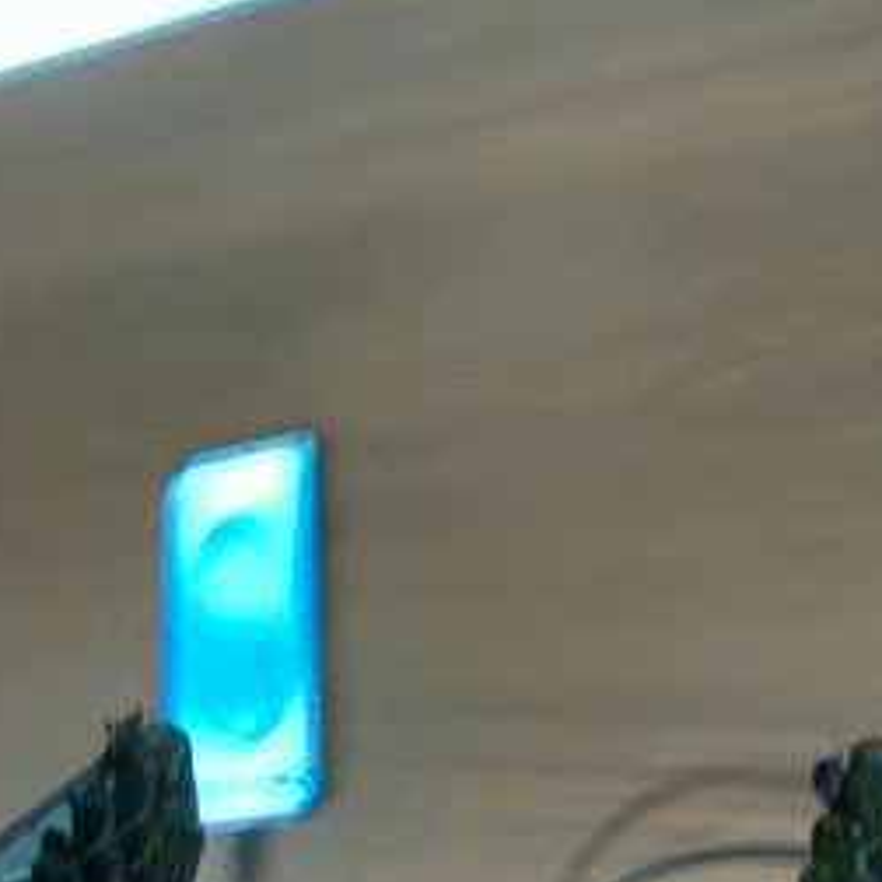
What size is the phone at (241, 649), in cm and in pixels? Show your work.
True size ≈ 16.3 cm
Edge pixels: (238, 447), (245, 825)
Apparent size = sqrt((245 - 238)^2 + (825 - 447)^2) = 378 px
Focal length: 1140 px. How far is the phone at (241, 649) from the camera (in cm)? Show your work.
Depth = focal length * true size / apparent size = 1140 * 16.3 / 378 = 49.2 cm
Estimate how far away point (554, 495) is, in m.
0.469
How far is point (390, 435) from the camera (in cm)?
50.6
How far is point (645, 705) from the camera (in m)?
0.429
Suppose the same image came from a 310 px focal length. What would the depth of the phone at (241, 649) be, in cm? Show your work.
Depth = focal length * true size / apparent size = 310 * 16.3 / 378 = 13.4 cm
